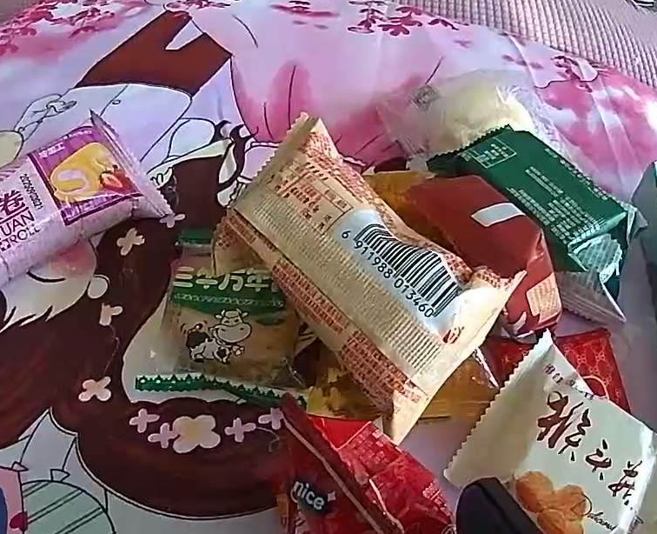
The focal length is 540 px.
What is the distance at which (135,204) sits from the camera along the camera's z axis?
229 millimetres

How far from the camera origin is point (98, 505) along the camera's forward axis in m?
0.16

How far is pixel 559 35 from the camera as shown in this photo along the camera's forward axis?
430 millimetres

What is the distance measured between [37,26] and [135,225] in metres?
0.25

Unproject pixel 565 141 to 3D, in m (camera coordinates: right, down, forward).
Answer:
(0.151, -0.081, 0.308)

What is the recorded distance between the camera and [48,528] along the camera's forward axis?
15.3 centimetres

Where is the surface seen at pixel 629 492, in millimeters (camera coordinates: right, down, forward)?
(109, 73, 153)

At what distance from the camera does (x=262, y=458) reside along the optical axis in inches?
7.13

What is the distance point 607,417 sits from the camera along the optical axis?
0.17m

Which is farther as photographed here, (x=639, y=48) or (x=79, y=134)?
(x=639, y=48)

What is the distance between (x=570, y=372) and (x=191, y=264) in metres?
0.15

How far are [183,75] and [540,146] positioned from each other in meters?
0.21

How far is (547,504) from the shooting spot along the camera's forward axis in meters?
0.15

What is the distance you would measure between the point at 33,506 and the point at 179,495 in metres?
0.06

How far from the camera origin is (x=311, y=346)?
197 mm

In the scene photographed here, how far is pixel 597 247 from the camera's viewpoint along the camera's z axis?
8.75 inches

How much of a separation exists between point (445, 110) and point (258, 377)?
161mm

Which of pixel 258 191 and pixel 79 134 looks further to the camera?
pixel 79 134

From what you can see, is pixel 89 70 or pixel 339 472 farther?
pixel 89 70

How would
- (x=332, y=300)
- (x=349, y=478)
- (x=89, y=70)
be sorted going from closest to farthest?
(x=349, y=478), (x=332, y=300), (x=89, y=70)

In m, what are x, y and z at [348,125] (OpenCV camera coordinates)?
(0.013, -0.078, 0.291)

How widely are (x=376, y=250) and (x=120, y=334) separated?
12.0cm

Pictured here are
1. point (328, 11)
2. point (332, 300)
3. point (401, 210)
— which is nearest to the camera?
point (332, 300)
